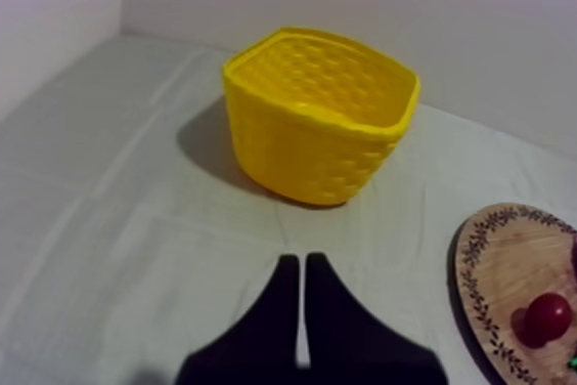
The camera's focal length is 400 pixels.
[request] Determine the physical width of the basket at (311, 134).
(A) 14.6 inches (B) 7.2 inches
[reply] (B)
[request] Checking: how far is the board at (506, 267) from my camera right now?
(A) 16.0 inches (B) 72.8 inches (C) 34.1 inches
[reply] (A)
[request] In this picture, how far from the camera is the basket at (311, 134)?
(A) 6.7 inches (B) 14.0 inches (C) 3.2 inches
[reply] (B)
